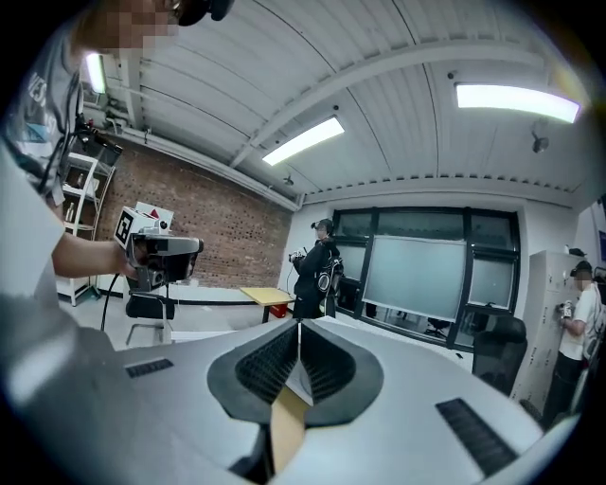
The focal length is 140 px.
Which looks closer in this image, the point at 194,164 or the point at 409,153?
the point at 409,153

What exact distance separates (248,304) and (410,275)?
3296 millimetres

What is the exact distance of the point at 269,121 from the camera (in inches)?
55.80

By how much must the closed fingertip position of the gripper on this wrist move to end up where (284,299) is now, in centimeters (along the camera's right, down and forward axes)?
(-18.1, 54.6, 162.9)

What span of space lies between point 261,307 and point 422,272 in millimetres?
3271

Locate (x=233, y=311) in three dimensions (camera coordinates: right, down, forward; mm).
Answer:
(-1291, 1160, 2552)

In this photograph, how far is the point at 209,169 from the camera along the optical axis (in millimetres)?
2127

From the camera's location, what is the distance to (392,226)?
2446mm

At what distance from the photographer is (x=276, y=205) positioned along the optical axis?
337.4 centimetres

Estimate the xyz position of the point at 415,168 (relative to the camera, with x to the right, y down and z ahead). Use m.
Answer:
(1.686, -1.221, 1.595)

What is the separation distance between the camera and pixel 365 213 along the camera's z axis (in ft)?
9.257

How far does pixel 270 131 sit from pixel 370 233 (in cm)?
236.5

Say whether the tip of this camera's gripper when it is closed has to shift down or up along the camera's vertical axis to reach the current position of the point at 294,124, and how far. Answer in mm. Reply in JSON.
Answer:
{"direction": "up", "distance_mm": 1661}

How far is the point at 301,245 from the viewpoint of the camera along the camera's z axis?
337.6 centimetres

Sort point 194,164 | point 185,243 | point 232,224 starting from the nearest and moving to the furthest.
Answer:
point 185,243
point 194,164
point 232,224

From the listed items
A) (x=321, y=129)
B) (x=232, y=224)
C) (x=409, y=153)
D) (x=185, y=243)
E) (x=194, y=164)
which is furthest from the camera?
(x=232, y=224)

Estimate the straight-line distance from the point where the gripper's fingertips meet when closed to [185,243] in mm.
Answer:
218

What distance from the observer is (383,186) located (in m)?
2.170

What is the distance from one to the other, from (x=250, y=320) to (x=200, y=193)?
2475 millimetres

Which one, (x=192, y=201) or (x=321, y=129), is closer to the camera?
(x=321, y=129)

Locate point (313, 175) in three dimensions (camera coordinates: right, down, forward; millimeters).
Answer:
(271, -1448, 2545)

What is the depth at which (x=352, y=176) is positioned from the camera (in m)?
2.281

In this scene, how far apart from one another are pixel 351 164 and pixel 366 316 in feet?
8.770

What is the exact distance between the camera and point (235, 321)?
7.127 ft

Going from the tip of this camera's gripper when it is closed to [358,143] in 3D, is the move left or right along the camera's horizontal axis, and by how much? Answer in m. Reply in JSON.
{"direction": "right", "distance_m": 0.773}

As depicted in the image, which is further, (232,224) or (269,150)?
(232,224)

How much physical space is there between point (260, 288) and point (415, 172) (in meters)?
2.936
